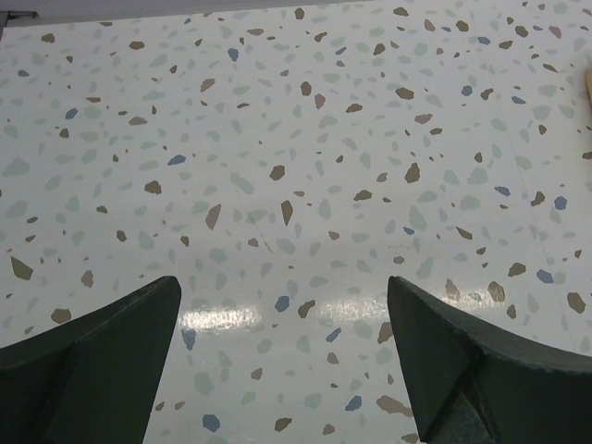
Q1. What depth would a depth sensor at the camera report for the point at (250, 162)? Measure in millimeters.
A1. I'd say 382 mm.

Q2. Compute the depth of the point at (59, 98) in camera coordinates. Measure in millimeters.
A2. About 419 mm from the camera.

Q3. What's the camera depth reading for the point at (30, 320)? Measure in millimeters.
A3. Somewhere near 331 mm.

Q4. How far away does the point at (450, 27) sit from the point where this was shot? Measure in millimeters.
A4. Its depth is about 442 mm.

